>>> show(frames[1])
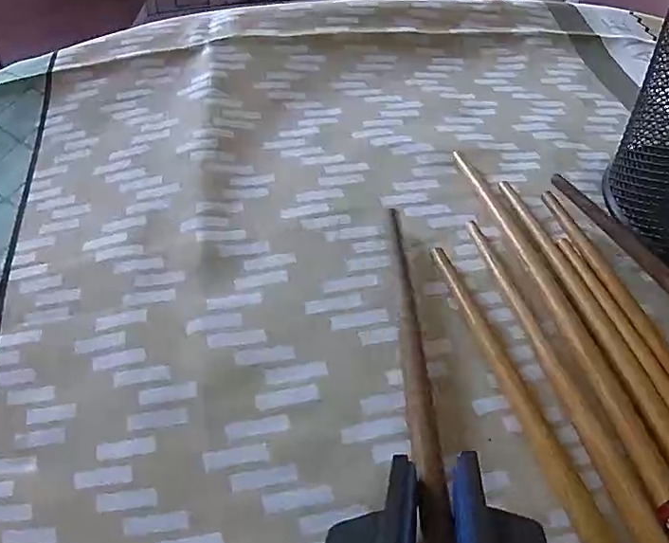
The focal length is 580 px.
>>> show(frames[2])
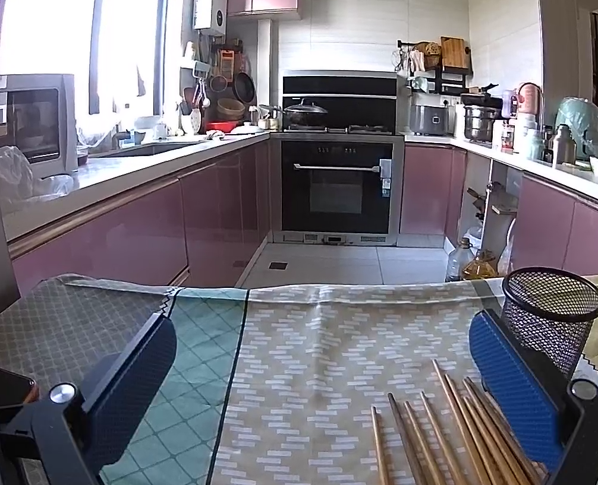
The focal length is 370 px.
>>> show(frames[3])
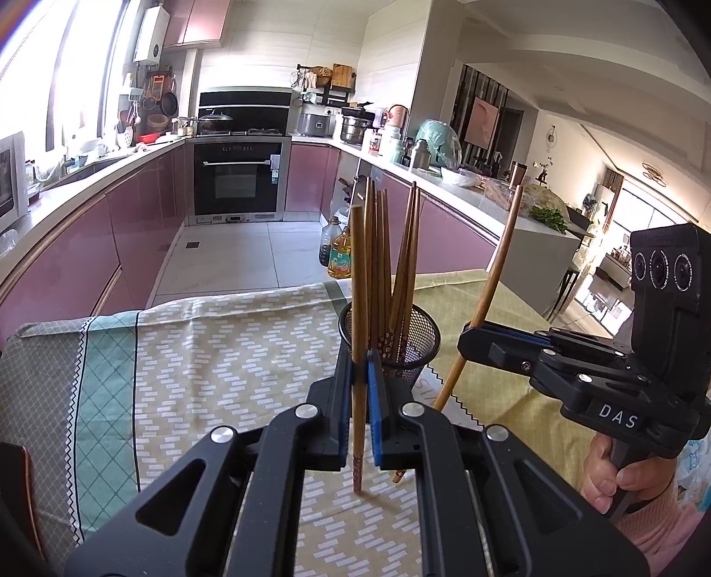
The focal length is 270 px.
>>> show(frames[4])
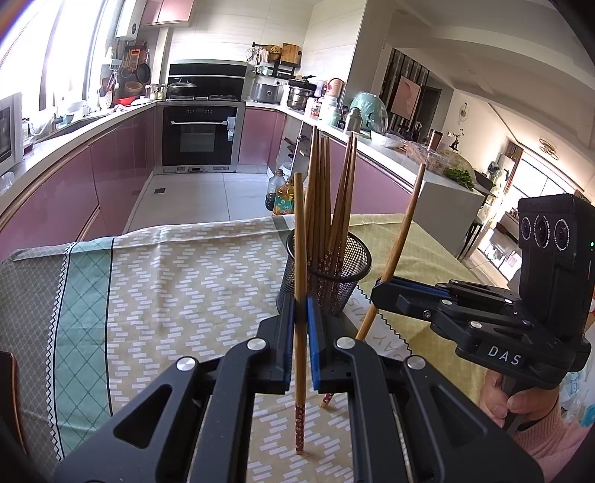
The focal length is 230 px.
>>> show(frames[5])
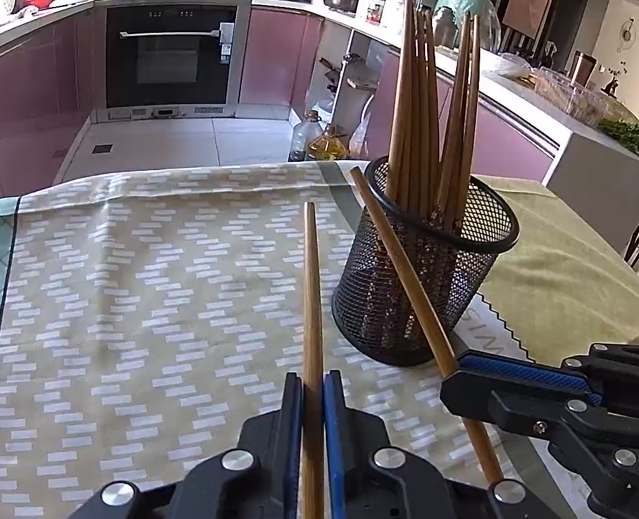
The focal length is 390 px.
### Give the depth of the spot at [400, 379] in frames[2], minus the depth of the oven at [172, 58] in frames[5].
-1643 millimetres

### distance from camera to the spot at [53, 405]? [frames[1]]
143 millimetres

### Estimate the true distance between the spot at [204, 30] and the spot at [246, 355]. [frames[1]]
185 millimetres

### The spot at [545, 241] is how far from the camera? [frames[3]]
769 millimetres

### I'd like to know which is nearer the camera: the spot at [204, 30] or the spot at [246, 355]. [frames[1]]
the spot at [246, 355]

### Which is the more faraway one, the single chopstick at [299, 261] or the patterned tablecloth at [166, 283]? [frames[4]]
the patterned tablecloth

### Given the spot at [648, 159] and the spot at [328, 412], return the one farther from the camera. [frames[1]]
the spot at [648, 159]

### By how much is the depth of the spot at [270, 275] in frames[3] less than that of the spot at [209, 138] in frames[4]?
326 millimetres

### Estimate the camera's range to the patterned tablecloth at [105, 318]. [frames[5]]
204 millimetres

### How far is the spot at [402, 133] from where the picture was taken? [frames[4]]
3168 millimetres

